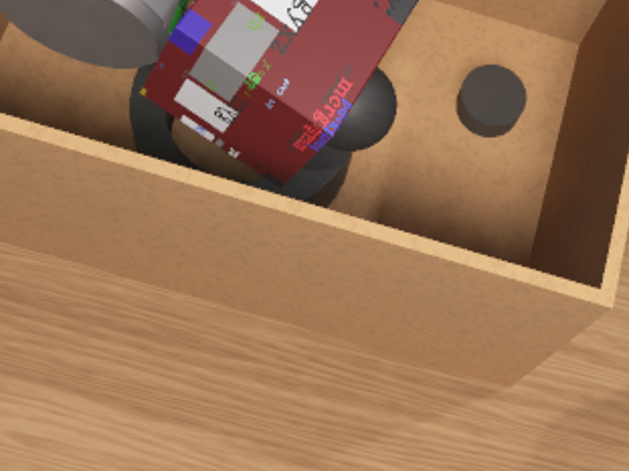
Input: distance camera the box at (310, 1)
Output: 44.3 centimetres
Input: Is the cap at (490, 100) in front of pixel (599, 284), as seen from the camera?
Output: No
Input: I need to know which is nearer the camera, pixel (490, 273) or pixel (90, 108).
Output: Pixel (490, 273)
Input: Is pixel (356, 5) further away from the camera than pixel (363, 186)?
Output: No
